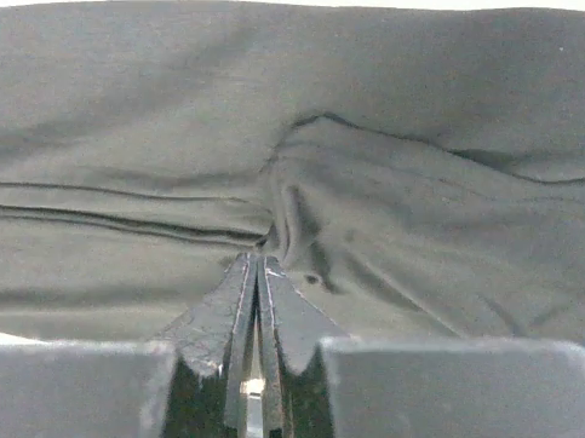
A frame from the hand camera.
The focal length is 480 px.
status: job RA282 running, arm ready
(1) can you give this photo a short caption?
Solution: a gripper reaches toward a wrinkled piece of fabric.
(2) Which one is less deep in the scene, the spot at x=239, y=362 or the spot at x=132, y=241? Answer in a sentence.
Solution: The closer one is the spot at x=239, y=362.
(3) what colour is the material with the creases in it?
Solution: greyish green
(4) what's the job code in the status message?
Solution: RA282
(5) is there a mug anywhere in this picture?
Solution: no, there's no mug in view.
